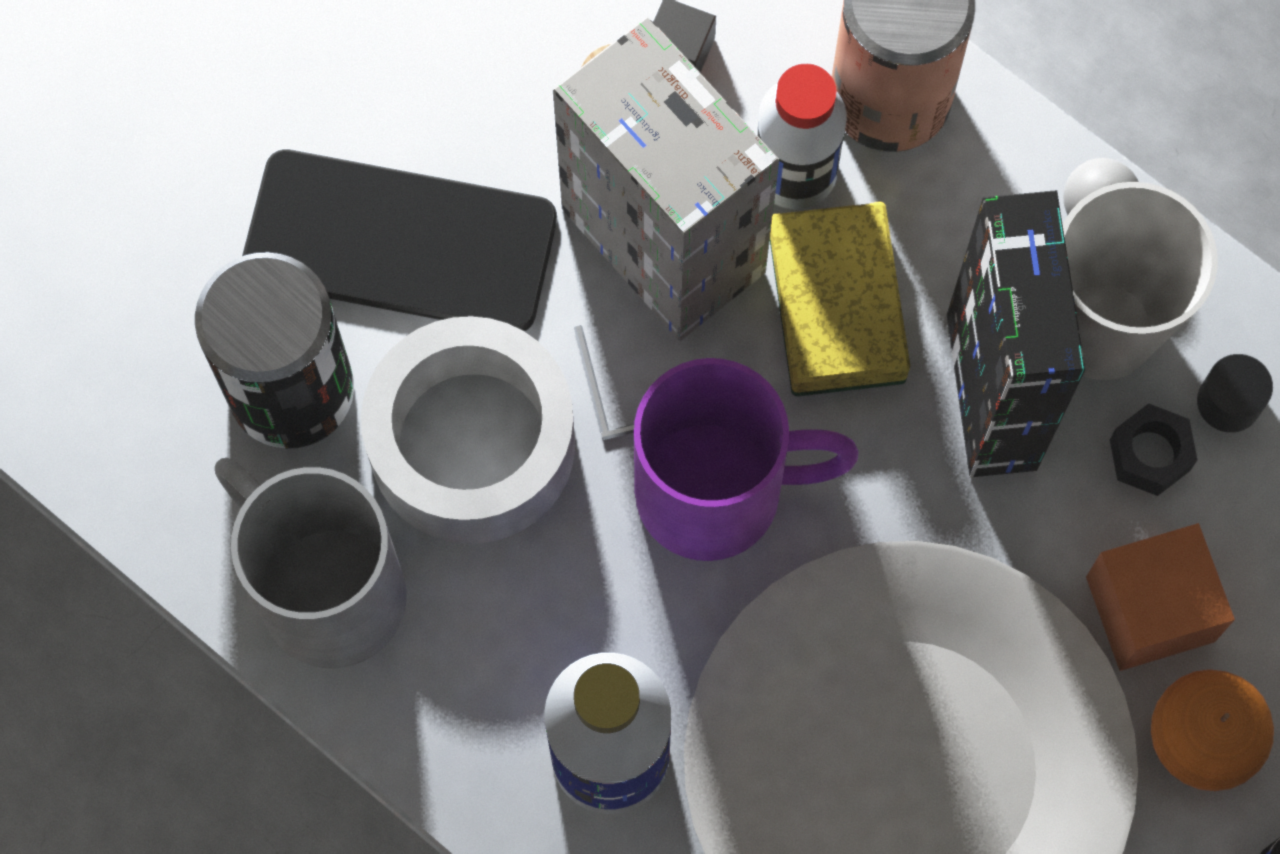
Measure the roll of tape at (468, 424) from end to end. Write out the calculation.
Physical size: about 11.4 cm
Edge pixels: (444, 320), (495, 539)
Apparent size = sqrt((495 - 444)^2 + (539 - 320)^2) = 225 px
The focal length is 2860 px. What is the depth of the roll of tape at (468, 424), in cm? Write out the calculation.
Distance = focal length * physical size / apparent size = 2860 * 11.4 / 225 = 144.9 cm
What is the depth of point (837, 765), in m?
1.432
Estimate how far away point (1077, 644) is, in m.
1.433
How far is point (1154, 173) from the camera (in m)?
2.280
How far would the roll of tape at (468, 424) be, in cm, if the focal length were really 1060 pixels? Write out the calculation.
Distance = focal length * physical size / apparent size = 1060 * 11.4 / 225 = 53.7 cm
